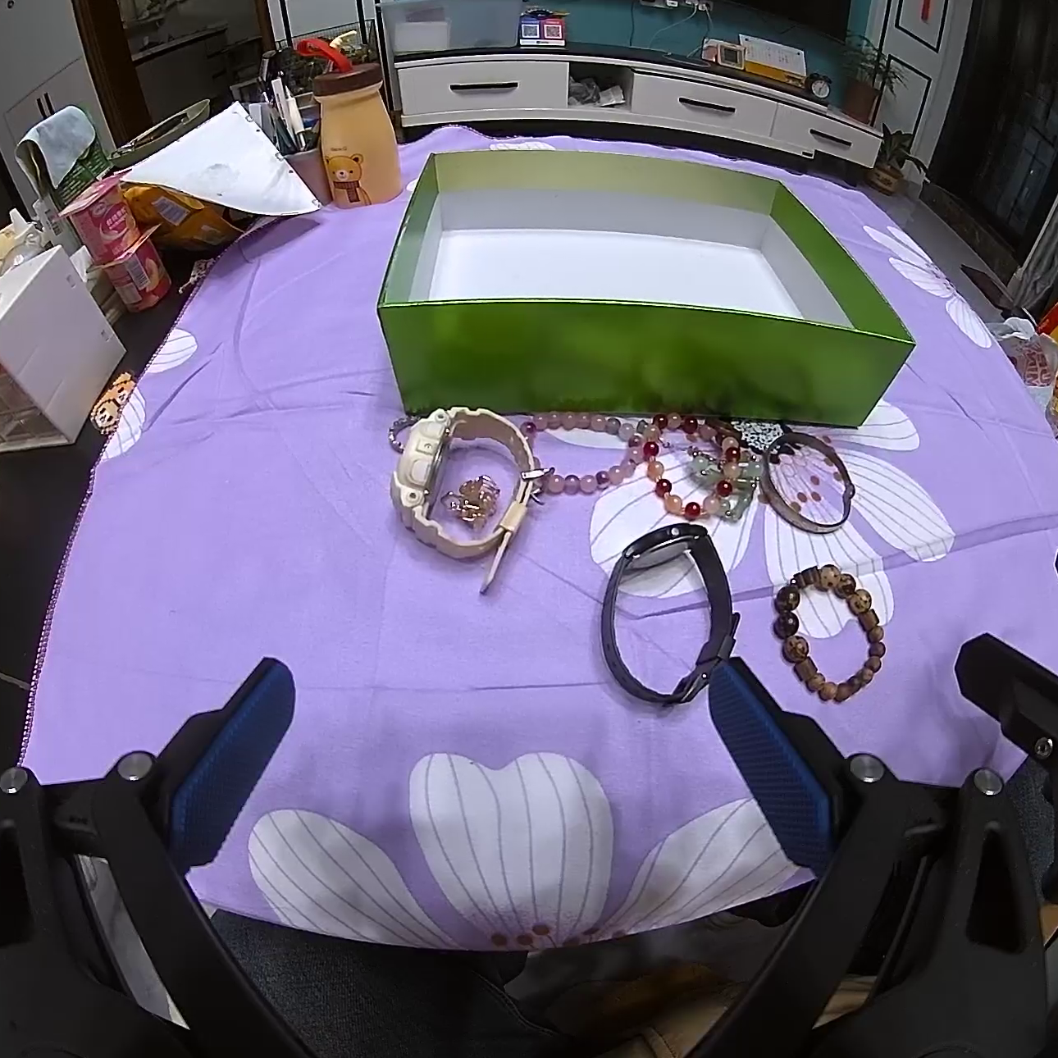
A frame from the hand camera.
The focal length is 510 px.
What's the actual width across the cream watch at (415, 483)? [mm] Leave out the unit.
57
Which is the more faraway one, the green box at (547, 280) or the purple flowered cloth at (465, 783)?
green box
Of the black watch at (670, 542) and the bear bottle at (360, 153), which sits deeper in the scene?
bear bottle
